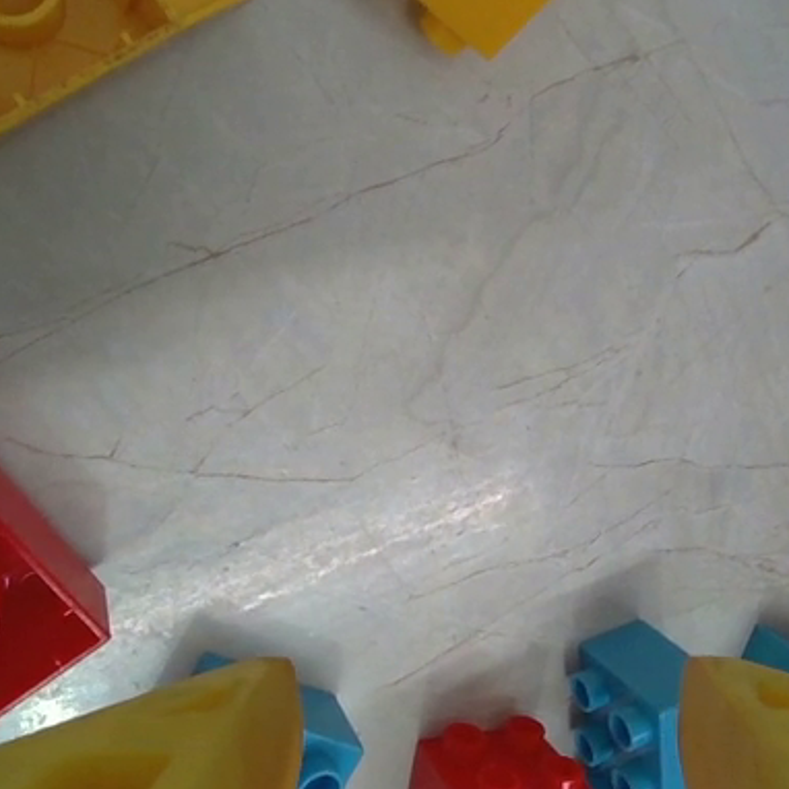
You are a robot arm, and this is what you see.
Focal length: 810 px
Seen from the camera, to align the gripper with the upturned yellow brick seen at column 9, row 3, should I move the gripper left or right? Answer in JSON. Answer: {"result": "left"}
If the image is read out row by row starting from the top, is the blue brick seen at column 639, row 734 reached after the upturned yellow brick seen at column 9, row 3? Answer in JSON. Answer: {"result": "yes"}
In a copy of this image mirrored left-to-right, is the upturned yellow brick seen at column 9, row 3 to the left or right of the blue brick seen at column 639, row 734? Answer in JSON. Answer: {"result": "right"}
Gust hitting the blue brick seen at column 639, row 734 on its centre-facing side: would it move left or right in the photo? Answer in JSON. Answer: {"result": "right"}
